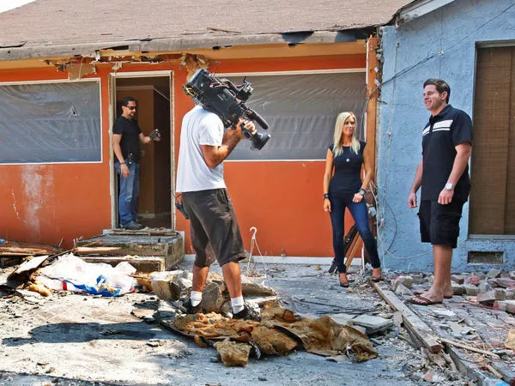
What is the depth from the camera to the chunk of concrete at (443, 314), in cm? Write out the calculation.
Edge pixels: (432, 310), (456, 315)
Physical size across the view ≈ 21.3 cm
Size in the image = sqrt((456 - 432)^2 + (315 - 310)^2) = 25 px
Focal length ≈ 470 px
Distance from the camera = focal length * physical size / size in the image = 470 * 21.3 / 25 = 400.4 cm
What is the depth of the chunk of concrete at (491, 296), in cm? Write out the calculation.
Edge pixels: (476, 301), (505, 291)
Physical size across the view ≈ 28.5 cm
Size in the image = sqrt((505 - 476)^2 + (301 - 291)^2) = 31 px
Distance from the camera = focal length * physical size / size in the image = 470 * 28.5 / 31 = 432.1 cm
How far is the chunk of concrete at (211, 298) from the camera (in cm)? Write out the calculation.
Edge pixels: (213, 281), (213, 311)
Physical size across the view ≈ 27.4 cm
Size in the image = 311 - 281 = 30 px
Distance from the camera = focal length * physical size / size in the image = 470 * 27.4 / 30 = 429.3 cm
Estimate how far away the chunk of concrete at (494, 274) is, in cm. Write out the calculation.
Edge pixels: (486, 273), (500, 273)
Physical size across the view ≈ 16.4 cm
Size in the image = 500 - 486 = 14 px
Distance from the camera = focal length * physical size / size in the image = 470 * 16.4 / 14 = 550.6 cm
